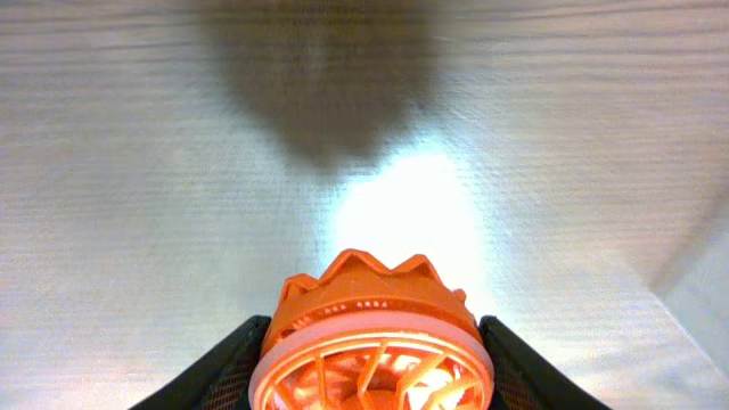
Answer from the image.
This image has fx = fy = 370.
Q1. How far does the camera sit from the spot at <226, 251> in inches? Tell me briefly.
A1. About 5.6 inches.

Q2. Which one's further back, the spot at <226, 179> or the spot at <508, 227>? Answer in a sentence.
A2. The spot at <508, 227> is further away.

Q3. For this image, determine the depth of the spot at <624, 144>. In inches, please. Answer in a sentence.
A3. The camera is 4.9 inches from the spot at <624, 144>.

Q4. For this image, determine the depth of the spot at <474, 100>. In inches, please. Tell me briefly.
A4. Depth: 4.3 inches.

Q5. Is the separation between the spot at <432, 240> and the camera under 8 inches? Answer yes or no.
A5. Yes.

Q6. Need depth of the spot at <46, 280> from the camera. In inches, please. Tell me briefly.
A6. Roughly 5.7 inches.

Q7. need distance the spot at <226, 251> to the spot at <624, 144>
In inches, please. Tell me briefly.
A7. 5.8 inches or so.

